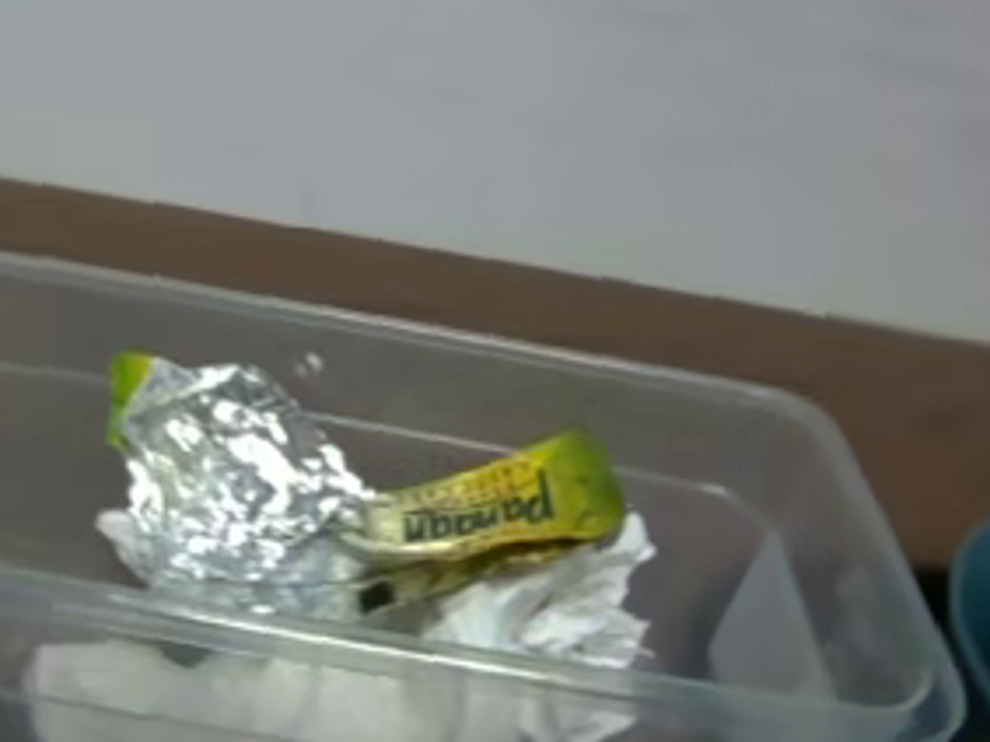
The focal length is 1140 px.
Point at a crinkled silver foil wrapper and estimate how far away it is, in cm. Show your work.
Position in the image: (243, 481)
Edge pixels: (129, 476), (370, 495)
Apparent size = √((370 - 129)² + (495 - 476)²) = 242 px
Real size ≈ 6.8 cm
Depth = focal length · real size / apparent size = 1140 · 6.8 / 242 = 32.0 cm
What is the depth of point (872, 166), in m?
0.571
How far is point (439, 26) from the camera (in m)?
0.547
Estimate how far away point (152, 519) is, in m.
0.318
